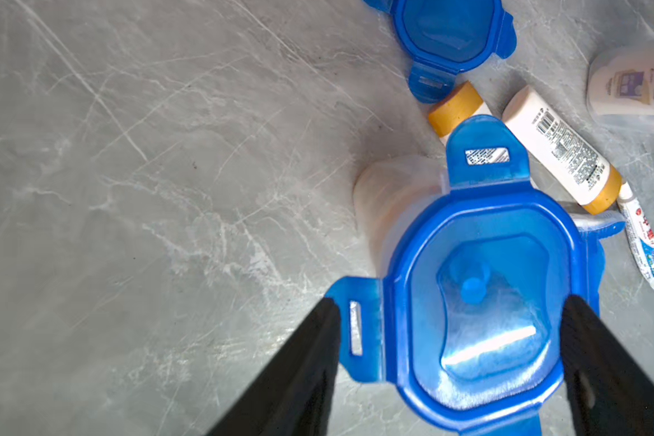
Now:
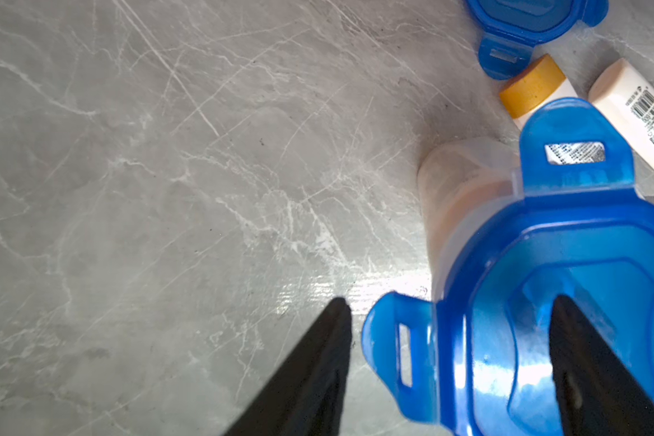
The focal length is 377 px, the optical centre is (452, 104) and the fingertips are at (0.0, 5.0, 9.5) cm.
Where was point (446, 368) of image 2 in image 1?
[390, 331]
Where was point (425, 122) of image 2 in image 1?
[360, 142]
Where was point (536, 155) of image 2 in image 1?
[459, 159]
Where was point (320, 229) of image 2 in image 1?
[255, 249]
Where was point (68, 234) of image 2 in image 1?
out of view
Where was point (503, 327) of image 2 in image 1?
[434, 294]
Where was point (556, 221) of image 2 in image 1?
[474, 208]
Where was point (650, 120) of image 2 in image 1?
[551, 136]
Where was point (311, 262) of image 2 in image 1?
[244, 284]
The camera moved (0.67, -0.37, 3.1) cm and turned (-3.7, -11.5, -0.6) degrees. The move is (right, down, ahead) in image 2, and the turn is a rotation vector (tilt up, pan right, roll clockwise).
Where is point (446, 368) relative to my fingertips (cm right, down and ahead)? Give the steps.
In image 1: (390, 331)
Lens distortion: small
Without the rotation = (390, 331) rotated by (3.7, 11.5, 0.6) degrees = (465, 296)
Shift in y = 296 - 368 = -72 px
Pixels from centre = 296 - 104 = 192 px
Depth = (focal length * move down - pixels from centre * move ahead) / shift = (377 * (-0.37) - 192 * 3.1) / (-72) = (-139.49 - 595.2) / (-72) = -734.69 / (-72) = 10.2 cm
Right of the camera: about -0.2 cm
Down from the camera: about 6.7 cm
Offset = (right, down, depth) - fingertips = (-0.2, 6.7, 10.2) - (0.0, 5.0, 9.5) = (-0.2, 1.7, 0.7) cm
Between the fingers? maybe
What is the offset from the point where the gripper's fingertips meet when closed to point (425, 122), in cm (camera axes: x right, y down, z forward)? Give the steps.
In image 1: (360, 142)
Lens distortion: small
Without the rotation = (360, 142) rotated by (3.7, 11.5, 0.6) degrees = (437, 116)
Shift in x = 437 - 425 = 12 px
Pixels from centre = 437 - 452 = -15 px
Depth = (focal length * move right - pixels from centre * move ahead) / shift = (377 * 0.67 - (-15) * 3.1) / 12 = (252.59 - (-46.5)) / 12 = 299.09 / 12 = 24.9 cm
Right of the camera = (x - centre x) * depth / focal length = (425 - 452) * 24.9 / 377 = -1.8 cm
Down from the camera = (y - centre y) * depth / focal length = (122 - 104) * 24.9 / 377 = 1.2 cm
Offset = (right, down, depth) - fingertips = (-1.8, 1.2, 24.9) - (0.0, 5.0, 9.5) = (-1.8, -3.8, 15.4) cm
Between the fingers? no
